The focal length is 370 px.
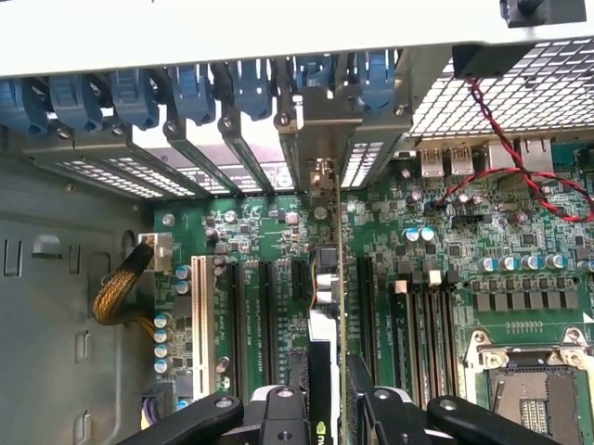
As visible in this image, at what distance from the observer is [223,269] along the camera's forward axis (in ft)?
0.762

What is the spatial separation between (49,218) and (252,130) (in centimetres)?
10.0

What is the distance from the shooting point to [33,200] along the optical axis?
0.149 m

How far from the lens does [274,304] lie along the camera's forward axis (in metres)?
0.231

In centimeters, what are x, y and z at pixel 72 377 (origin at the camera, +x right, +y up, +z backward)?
(-10.4, -7.0, -16.8)

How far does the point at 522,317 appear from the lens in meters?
0.222

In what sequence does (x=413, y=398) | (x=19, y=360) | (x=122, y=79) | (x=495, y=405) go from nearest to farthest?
(x=122, y=79), (x=19, y=360), (x=495, y=405), (x=413, y=398)

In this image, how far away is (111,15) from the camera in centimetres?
9.0

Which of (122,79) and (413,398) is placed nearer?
(122,79)

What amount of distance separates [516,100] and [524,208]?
0.095 m

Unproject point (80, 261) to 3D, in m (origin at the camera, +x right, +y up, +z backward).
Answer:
(-0.106, -0.017, -0.178)

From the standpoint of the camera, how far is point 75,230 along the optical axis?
0.175 meters

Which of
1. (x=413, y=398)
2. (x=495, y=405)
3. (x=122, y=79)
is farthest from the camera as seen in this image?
(x=413, y=398)

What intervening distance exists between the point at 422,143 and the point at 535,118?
5.6cm

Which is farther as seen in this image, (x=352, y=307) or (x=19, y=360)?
(x=352, y=307)

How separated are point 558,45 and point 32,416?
0.236m

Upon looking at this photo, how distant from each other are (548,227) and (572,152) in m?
0.049

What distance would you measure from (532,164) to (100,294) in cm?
23.6

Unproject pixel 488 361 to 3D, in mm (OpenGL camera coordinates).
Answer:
(116, -81, -217)

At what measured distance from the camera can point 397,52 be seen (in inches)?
4.56

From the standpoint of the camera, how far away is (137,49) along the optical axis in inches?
3.56

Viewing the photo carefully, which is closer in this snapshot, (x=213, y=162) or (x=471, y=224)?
(x=213, y=162)

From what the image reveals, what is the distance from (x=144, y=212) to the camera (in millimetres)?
241
